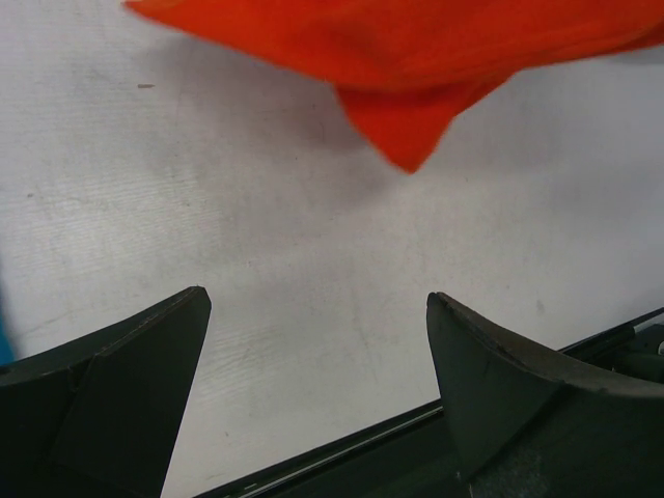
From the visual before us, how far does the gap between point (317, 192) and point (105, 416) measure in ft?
1.036

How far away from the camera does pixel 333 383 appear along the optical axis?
38.7cm

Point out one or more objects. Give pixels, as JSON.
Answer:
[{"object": "orange t-shirt", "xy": [416, 62]}]

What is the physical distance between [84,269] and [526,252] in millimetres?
449

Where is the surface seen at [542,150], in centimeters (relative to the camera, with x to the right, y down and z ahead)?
(25.4, -12.3, 48.5)

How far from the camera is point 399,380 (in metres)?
0.412

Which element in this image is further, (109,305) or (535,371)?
(109,305)

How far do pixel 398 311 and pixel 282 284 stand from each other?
0.407 ft

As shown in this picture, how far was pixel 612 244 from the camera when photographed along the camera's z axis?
526 mm

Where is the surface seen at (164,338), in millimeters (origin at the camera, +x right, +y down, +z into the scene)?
(-46, 24, 113)

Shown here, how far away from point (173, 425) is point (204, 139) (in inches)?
10.99

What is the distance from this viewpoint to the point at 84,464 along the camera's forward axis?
77 mm

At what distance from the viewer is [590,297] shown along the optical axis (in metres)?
0.510

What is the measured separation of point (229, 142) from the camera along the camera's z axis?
35.5 centimetres

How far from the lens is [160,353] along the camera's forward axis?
0.360 feet

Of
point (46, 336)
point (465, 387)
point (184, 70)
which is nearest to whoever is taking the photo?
point (465, 387)

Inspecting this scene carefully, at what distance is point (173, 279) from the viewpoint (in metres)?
0.338

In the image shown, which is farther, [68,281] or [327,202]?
[327,202]
